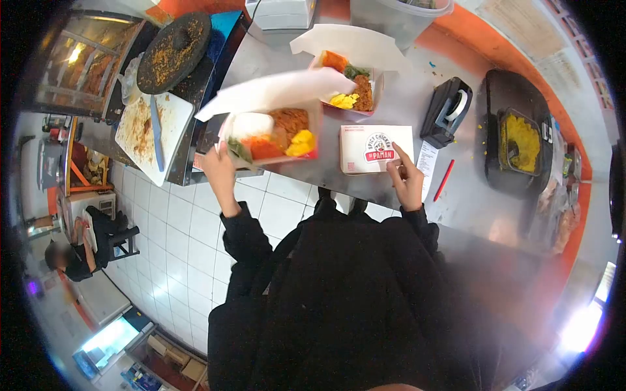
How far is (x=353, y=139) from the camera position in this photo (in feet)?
1.439

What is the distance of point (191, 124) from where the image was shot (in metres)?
0.525

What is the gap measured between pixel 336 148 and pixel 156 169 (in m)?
0.611

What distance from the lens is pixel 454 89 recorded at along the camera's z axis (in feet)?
1.263

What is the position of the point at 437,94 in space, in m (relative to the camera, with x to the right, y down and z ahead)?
(0.331, -0.266, 0.438)

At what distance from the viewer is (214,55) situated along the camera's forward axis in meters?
0.489

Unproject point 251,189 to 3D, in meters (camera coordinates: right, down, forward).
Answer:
(-0.486, -0.008, 1.406)

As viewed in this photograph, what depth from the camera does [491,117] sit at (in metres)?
0.456

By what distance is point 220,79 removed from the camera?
1.660 ft

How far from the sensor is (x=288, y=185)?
1390mm

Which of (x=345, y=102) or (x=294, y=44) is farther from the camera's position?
(x=345, y=102)

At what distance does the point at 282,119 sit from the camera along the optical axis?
38.1cm

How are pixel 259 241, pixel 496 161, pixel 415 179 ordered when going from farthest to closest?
pixel 496 161 → pixel 259 241 → pixel 415 179

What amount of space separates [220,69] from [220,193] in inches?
17.61

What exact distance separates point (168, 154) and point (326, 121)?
520mm

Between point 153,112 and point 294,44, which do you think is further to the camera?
point 153,112

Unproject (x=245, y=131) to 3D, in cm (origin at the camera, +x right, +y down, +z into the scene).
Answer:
(-14.8, -12.0, 37.6)

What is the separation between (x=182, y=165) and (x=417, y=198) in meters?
0.658

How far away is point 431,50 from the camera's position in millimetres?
594

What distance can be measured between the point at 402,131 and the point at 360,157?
0.404 ft

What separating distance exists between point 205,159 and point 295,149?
174 millimetres

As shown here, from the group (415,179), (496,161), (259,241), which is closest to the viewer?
(415,179)

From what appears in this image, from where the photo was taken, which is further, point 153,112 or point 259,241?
point 153,112
